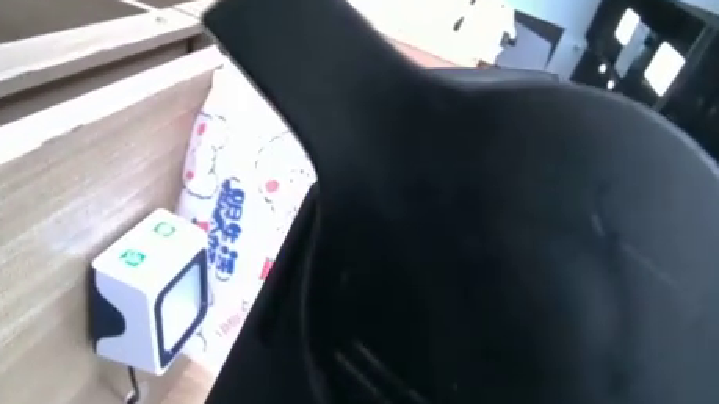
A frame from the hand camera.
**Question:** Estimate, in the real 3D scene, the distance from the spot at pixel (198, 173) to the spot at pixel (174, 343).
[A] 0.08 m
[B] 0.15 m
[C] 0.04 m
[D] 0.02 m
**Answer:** B

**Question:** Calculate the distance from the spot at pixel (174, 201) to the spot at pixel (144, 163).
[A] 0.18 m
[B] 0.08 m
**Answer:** B

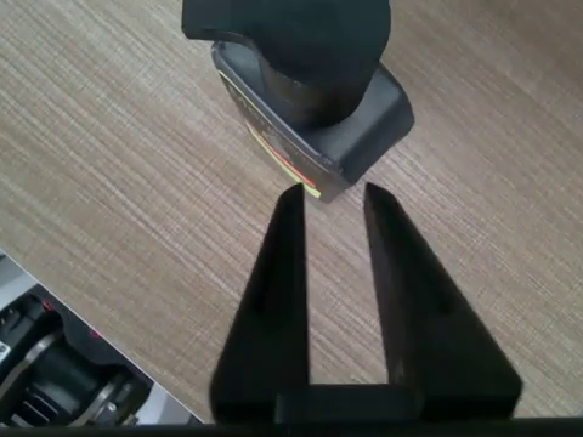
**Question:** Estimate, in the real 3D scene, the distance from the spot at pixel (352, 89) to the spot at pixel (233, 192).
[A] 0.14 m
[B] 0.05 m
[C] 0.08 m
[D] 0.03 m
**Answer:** A

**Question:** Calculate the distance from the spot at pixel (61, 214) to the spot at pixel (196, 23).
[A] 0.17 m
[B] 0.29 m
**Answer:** A

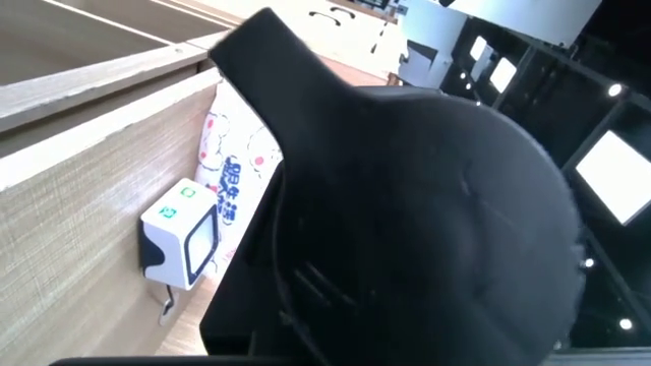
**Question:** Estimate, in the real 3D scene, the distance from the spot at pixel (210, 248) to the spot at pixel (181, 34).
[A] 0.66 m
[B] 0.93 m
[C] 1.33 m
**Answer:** A

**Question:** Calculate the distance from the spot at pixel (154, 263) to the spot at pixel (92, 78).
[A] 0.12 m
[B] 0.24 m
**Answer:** B

